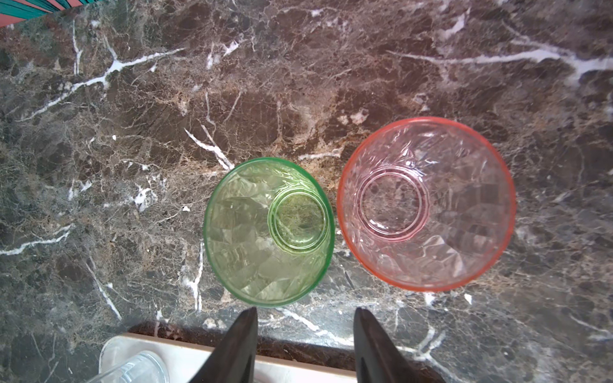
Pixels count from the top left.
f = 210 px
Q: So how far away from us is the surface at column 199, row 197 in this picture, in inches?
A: 9.6 in
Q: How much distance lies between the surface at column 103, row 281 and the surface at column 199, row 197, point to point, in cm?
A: 17.1 cm
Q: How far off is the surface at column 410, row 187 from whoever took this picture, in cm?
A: 19.5 cm
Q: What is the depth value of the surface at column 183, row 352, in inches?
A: 9.4 in
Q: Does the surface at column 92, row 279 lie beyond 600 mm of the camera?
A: no
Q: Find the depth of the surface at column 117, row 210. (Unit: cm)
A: 26.8 cm
